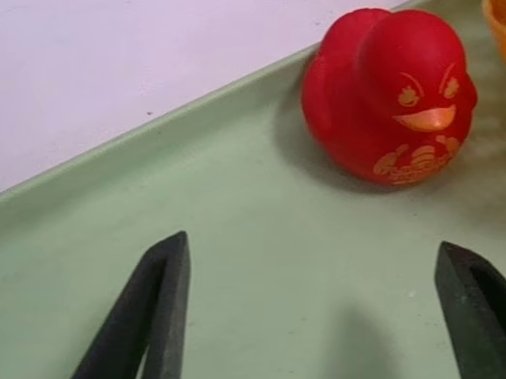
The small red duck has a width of 43 mm.
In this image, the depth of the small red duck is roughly 143 mm.
